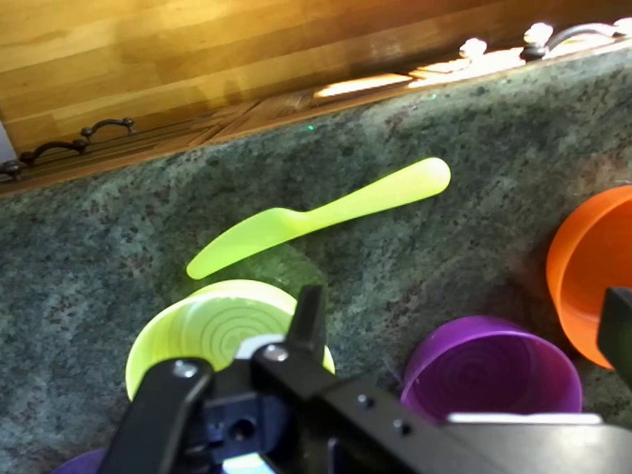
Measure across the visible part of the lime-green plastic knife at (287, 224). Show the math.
Actual span ≈ 16.8 cm
Edges: (193, 258), (448, 167)
Span in pixels = sqrt((448 - 193)^2 + (258 - 167)^2) = 271 px
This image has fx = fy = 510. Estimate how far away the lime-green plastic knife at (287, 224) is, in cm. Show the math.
Depth = focal length * actual span / span in pixels = 510 * 16.8 / 271 = 31.6 cm
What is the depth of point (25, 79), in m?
1.126
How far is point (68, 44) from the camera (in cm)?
110.5
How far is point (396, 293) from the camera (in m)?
0.342
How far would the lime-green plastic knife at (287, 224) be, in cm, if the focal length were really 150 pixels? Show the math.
Depth = focal length * actual span / span in pixels = 150 * 16.8 / 271 = 9.3 cm
